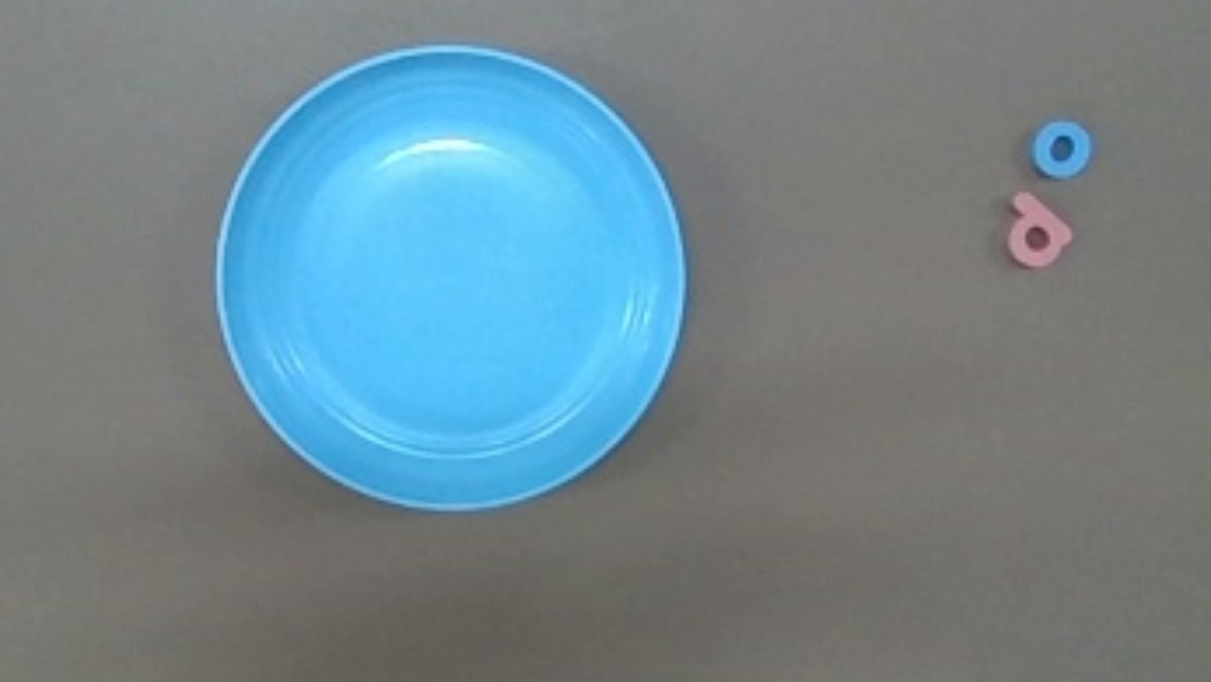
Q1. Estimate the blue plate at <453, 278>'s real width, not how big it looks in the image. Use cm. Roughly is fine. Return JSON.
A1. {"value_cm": 20}

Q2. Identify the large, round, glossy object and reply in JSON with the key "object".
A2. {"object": "plate"}

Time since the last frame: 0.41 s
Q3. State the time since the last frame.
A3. 0.41 s

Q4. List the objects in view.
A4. blue plate, blue letter o, pink letter-shaped piece

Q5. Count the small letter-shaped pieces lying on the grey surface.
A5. There are two small letter-shaped pieces.

